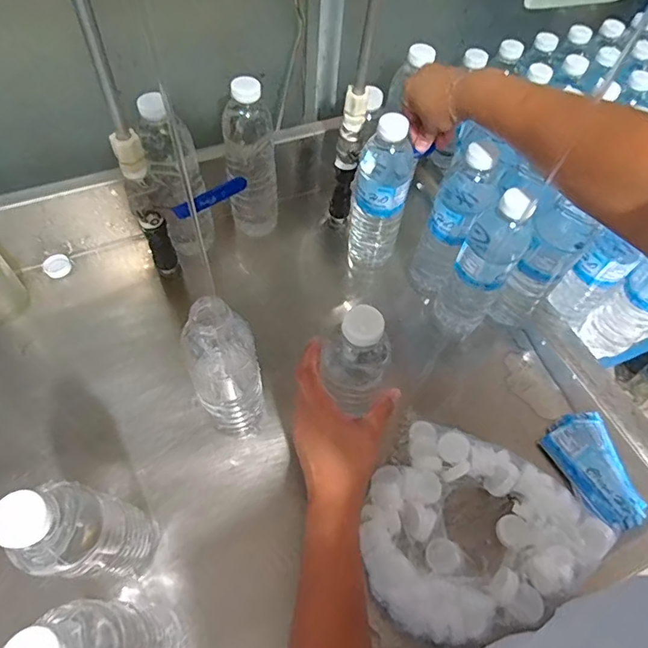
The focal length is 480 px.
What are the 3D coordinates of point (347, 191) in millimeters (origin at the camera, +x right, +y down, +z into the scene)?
(31, -180, 647)

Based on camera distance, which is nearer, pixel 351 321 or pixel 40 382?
pixel 351 321

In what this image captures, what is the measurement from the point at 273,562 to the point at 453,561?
0.567 ft

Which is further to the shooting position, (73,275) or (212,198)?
(73,275)

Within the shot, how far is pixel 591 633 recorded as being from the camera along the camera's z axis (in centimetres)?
26.9

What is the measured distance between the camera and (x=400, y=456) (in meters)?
0.505

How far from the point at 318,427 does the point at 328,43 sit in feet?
1.545

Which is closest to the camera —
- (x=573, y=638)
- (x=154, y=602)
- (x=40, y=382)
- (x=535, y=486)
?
(x=573, y=638)

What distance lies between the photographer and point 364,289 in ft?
2.088

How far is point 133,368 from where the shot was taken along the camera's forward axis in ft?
1.808

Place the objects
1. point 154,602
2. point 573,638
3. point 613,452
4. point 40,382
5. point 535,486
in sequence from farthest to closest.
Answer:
point 40,382
point 613,452
point 535,486
point 154,602
point 573,638

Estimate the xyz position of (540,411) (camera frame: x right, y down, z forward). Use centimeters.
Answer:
(25.0, 10.1, 55.0)

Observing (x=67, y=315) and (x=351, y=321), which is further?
(x=67, y=315)

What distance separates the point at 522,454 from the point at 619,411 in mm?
130

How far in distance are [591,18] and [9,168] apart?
82.8 centimetres

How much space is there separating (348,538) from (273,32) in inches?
28.60

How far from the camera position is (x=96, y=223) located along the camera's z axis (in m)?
0.611

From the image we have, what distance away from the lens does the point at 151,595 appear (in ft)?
1.417

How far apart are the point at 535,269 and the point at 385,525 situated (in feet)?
1.006

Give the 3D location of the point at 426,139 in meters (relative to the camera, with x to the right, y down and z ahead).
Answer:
(0.120, -0.216, 0.558)

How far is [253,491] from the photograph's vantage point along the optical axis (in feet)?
1.622

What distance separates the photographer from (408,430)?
0.528 metres

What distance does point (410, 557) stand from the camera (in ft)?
1.510
